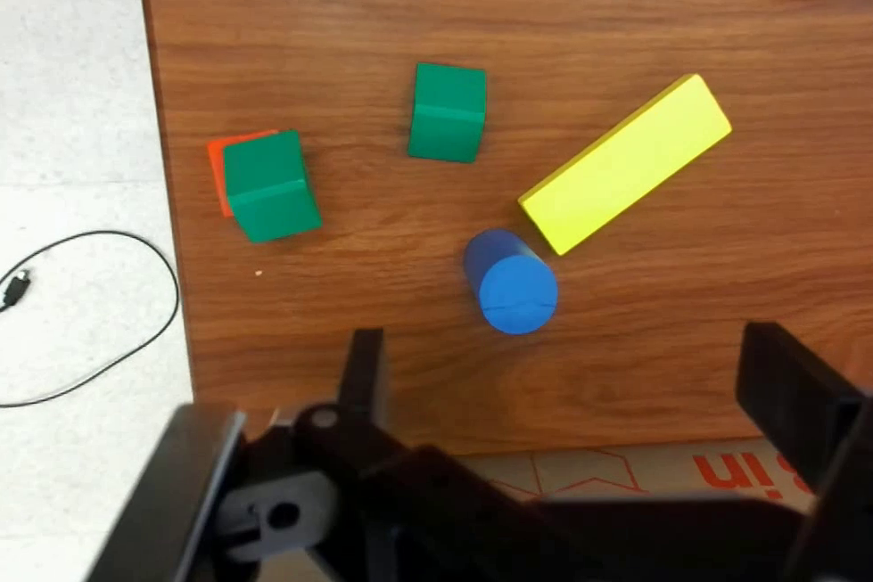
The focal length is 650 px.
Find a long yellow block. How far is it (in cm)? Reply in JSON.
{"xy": [632, 165], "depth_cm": 28.2}
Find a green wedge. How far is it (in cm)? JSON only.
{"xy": [448, 114], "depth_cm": 26.9}
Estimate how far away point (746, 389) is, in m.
0.159
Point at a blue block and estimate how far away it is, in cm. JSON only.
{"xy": [520, 297], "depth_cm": 23.2}
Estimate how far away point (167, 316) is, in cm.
106.6
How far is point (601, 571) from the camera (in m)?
0.071
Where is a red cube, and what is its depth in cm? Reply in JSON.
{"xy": [216, 160], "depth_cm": 25.9}
